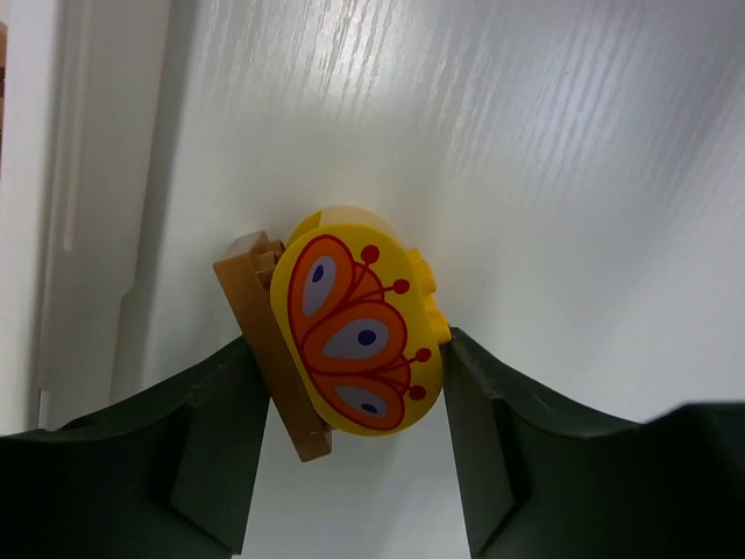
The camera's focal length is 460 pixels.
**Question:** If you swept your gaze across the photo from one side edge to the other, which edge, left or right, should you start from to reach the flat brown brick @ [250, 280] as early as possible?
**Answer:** left

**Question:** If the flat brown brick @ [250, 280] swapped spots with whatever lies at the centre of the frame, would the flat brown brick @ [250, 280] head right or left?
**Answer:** right

